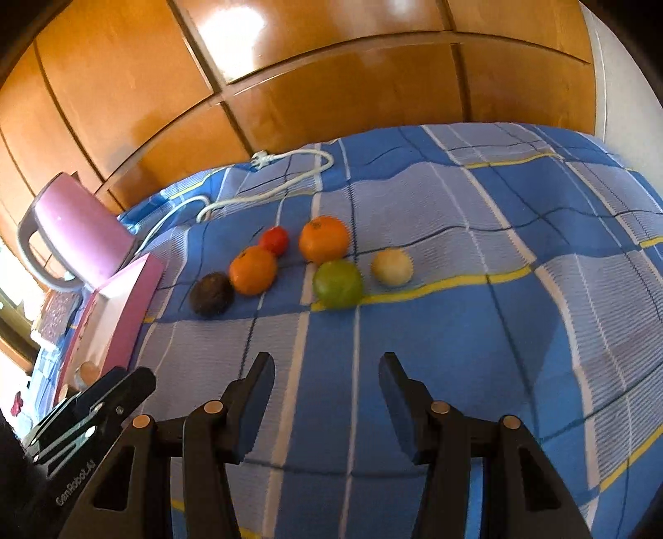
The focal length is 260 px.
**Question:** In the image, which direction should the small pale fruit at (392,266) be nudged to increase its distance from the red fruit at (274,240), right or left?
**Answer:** right

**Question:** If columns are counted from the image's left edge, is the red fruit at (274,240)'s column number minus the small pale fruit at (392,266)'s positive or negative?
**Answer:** negative

